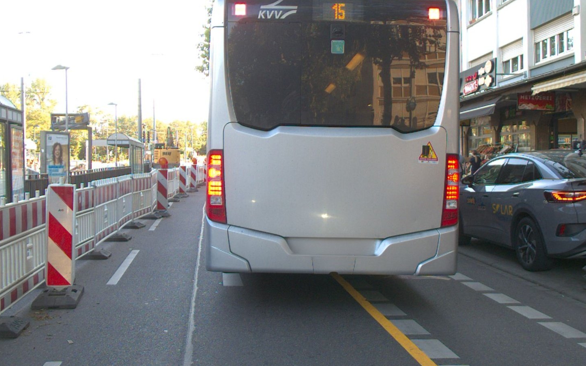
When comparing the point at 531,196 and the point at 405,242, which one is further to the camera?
the point at 531,196

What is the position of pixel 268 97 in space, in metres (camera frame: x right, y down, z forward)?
(-0.23, -0.78, 6.26)

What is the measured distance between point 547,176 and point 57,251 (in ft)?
20.9

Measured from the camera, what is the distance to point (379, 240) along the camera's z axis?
20.9 ft

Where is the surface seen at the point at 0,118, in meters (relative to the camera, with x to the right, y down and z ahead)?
(-6.55, -1.37, 14.46)

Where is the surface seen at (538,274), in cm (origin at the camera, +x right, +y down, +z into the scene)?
(329, 117, 893)

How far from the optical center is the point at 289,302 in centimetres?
624

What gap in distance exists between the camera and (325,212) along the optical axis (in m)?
6.30

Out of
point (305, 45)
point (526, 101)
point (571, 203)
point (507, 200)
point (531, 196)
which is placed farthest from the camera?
point (526, 101)

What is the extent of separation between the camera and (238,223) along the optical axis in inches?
247

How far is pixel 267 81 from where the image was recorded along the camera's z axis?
6.28m

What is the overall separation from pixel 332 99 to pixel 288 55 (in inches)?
22.8

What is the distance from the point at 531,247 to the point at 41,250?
6.48m

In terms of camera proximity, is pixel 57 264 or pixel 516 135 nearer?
pixel 57 264

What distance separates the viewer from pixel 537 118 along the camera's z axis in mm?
23045

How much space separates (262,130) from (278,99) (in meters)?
0.32

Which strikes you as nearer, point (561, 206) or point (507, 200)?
point (561, 206)

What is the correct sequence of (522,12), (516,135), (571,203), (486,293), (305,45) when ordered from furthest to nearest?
(516,135) → (522,12) → (571,203) → (486,293) → (305,45)

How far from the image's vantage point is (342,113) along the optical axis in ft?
20.5

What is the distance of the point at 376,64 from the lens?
246 inches

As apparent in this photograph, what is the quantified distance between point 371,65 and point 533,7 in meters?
18.8

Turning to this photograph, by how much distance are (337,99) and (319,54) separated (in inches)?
17.2

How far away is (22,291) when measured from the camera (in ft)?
20.6
